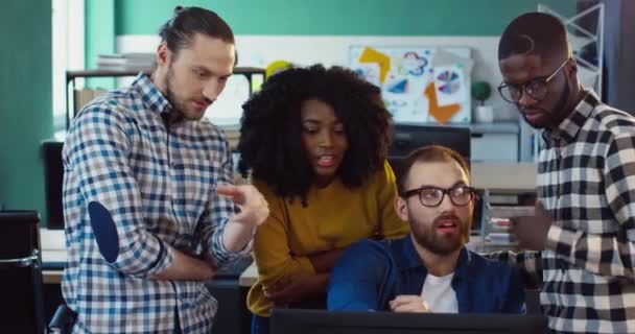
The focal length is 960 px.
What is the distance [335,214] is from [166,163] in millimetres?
549

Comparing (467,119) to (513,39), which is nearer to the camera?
(513,39)

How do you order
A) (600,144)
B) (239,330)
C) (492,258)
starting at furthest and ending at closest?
(239,330) > (492,258) > (600,144)

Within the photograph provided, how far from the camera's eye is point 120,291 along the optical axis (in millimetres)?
2033

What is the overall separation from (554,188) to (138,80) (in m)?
0.95

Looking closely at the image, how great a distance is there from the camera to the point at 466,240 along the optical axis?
2281 mm

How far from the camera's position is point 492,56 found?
8.45m

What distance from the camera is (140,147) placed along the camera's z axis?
2070 millimetres

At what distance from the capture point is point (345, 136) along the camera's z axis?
8.13 ft

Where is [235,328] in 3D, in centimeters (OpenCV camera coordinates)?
(-31, 62, 366)

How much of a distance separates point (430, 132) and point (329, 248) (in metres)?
1.85

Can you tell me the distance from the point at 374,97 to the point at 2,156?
334cm

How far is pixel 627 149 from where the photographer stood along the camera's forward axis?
1874 mm

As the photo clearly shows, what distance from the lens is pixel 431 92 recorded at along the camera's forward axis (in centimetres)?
844

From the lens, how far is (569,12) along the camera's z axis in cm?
829

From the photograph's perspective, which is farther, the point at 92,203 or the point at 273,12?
the point at 273,12

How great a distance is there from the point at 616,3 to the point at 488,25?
3638mm

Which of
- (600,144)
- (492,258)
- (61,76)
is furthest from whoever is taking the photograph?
(61,76)

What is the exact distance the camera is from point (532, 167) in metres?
5.15

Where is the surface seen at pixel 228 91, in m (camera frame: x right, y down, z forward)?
(-0.79, -0.67, 8.45)

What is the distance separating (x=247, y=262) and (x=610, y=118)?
199cm

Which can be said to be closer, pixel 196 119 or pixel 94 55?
pixel 196 119

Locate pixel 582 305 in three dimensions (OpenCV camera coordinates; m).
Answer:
(0.55, 0.29, 1.99)
